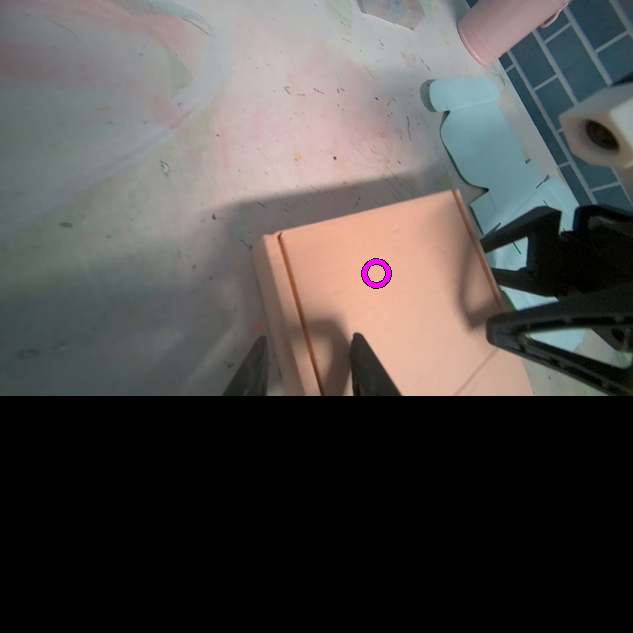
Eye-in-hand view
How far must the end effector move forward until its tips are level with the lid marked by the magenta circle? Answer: ~0.030 metres
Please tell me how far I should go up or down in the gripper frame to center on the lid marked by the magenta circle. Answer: 0.010 metres up
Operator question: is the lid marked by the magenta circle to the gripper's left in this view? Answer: no
